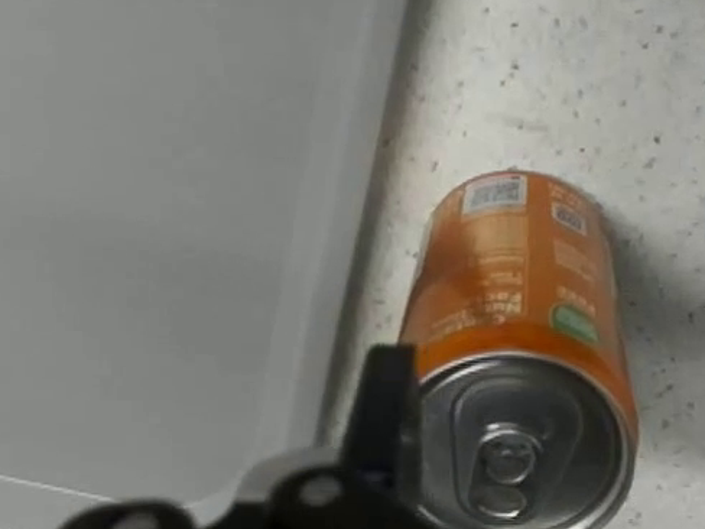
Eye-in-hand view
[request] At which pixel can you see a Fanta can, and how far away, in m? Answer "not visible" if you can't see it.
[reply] x=525, y=294, 0.231 m
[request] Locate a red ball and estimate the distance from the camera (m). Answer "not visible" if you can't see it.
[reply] not visible
